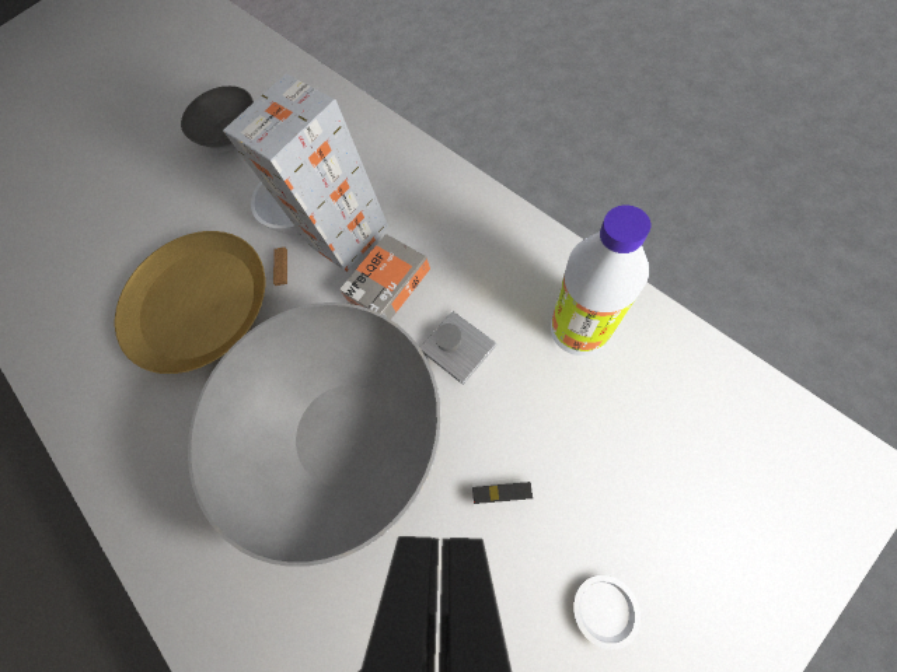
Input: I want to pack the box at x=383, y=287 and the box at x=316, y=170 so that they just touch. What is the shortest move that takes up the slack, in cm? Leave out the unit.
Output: 2
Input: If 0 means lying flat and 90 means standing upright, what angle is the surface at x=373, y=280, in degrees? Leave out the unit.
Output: 0
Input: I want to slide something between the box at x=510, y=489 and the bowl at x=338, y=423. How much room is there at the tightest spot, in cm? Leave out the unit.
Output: 5
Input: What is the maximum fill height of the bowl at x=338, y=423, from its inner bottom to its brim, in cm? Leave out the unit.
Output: 8
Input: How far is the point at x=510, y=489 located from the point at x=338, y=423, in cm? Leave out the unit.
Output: 19
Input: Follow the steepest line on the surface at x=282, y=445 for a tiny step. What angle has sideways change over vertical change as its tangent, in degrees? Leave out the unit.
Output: 56
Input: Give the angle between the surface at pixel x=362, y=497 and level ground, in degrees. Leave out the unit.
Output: 37
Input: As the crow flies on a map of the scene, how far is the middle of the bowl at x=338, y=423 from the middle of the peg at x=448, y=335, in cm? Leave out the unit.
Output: 15
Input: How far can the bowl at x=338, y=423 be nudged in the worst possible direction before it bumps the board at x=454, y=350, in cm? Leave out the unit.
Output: 4
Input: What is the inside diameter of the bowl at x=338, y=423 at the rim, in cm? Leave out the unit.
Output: 22
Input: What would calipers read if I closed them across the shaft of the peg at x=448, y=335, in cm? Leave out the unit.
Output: 3
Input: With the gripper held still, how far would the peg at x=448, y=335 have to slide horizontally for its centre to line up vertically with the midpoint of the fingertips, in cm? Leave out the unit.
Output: 18
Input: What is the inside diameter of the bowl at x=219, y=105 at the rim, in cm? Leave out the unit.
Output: 10
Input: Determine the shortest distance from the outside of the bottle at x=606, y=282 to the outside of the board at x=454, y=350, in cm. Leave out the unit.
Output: 6
